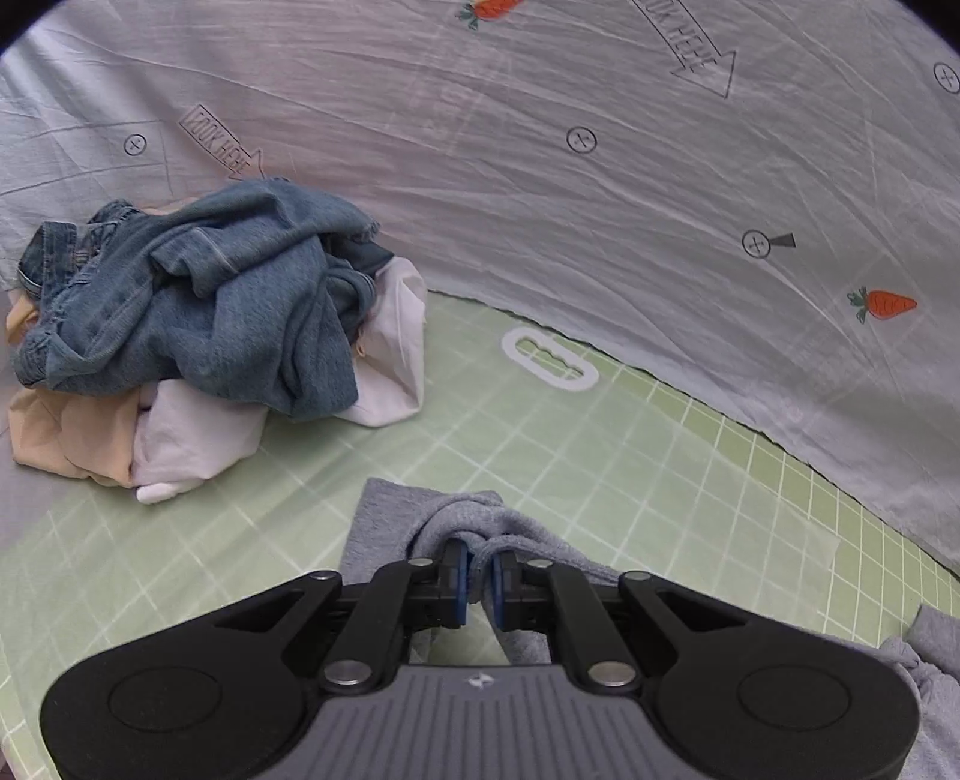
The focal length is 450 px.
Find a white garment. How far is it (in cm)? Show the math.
Position in the image: (388, 356)
Endpoints: (375, 427), (415, 268)
Size in the image = sqrt((415 - 375)^2 + (427 - 268)^2) = 164 px
Physical size: about 13.3 cm
Distance = focal length * physical size / size in the image = 450 * 13.3 / 164 = 36.5 cm
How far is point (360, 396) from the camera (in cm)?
34.9
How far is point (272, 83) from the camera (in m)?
0.35
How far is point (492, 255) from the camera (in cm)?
45.7
